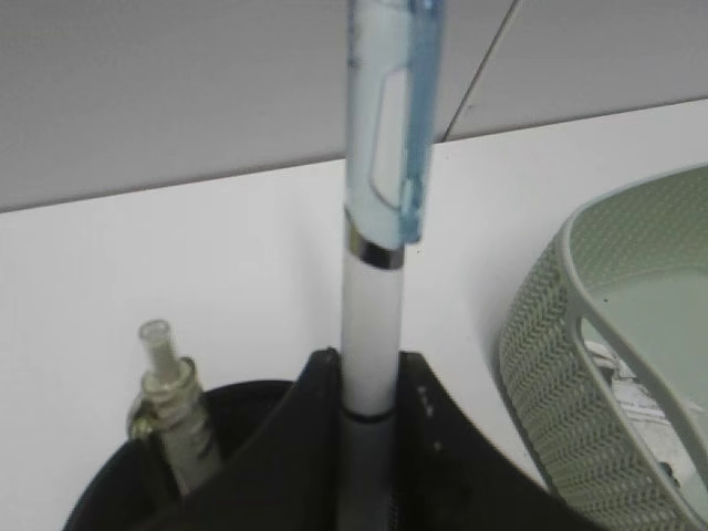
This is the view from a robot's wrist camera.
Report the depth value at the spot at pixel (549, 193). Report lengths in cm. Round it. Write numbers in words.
thirty-four centimetres

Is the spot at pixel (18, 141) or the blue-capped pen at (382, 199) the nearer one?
the blue-capped pen at (382, 199)

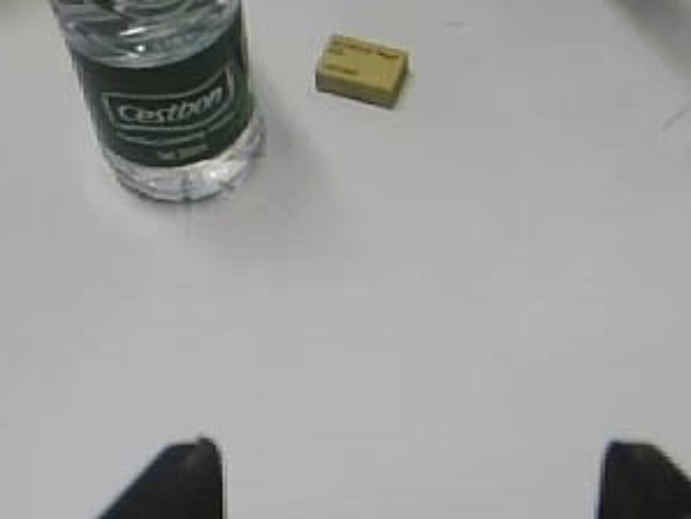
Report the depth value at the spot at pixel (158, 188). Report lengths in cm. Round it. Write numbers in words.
forty-one centimetres

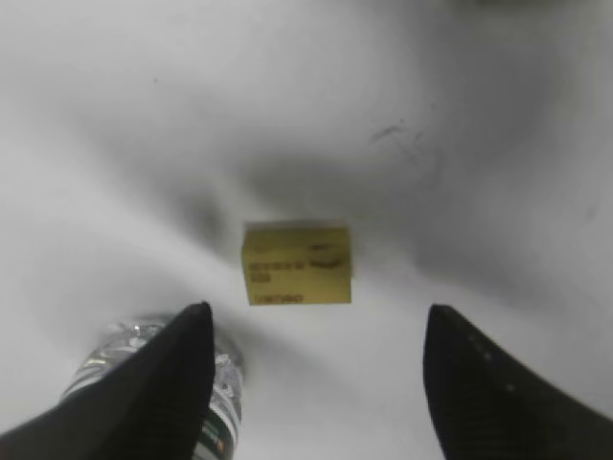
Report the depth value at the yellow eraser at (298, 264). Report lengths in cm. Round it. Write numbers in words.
fourteen centimetres

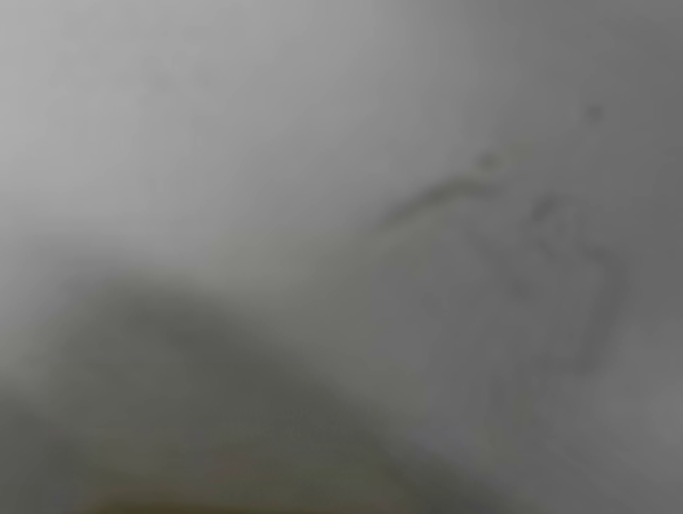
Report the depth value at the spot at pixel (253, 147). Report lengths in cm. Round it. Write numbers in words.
ten centimetres

